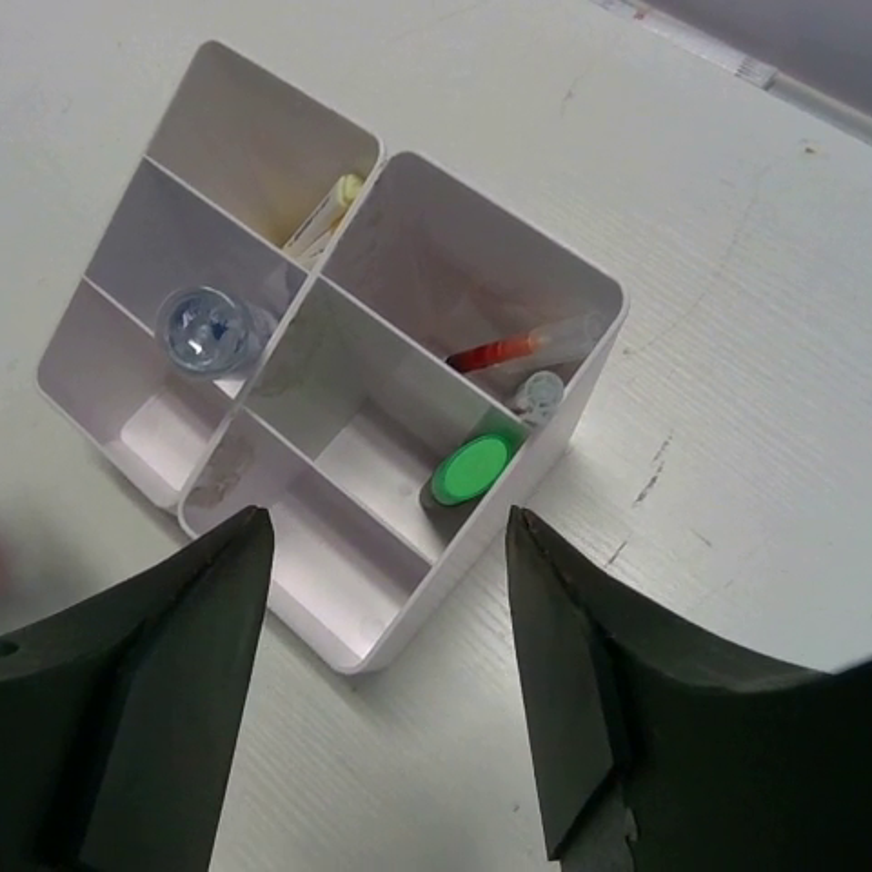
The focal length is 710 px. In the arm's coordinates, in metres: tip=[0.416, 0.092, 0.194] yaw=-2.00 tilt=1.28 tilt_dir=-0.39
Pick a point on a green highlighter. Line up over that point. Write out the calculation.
Green highlighter: at (464, 476)
Where the gripper would land: (444, 636)
Offset right in the image ≈ 0.013 m
Offset up in the image ≈ 0.036 m
Image right, in the arm's axes = (cos(yaw), sin(yaw)) = (cos(-2.00), sin(-2.00)) = (-0.416, -0.909)
Image up, in the arm's axes = (-sin(yaw), cos(yaw)) = (0.909, -0.416)
Move = offset right * image right + offset up * image up = 0.013 * (-0.416, -0.909) + 0.036 * (0.909, -0.416) = (0.027, -0.027) m
New position = tip + move = (0.416, 0.092) + (0.027, -0.027) = (0.443, 0.065) m
Length of the move = sqrt(0.027^2 + (-0.027)^2) = 0.038 m
Lined up to begin with (within 0.02 m)? 0.038 >= 0.02, so no
